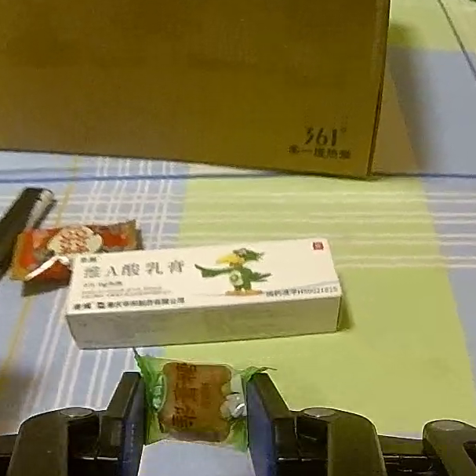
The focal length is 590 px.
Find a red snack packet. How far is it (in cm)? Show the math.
Location: (45, 254)
Edge pixels: (13, 259), (140, 247)
Span in pixels = √((140 - 13)² + (259 - 247)²) = 128 px
Actual span ≈ 7.1 cm
Distance from the camera = focal length · actual span / span in pixels = 590 · 7.1 / 128 = 32.7 cm
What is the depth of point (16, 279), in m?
0.304
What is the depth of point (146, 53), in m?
0.317
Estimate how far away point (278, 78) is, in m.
0.313
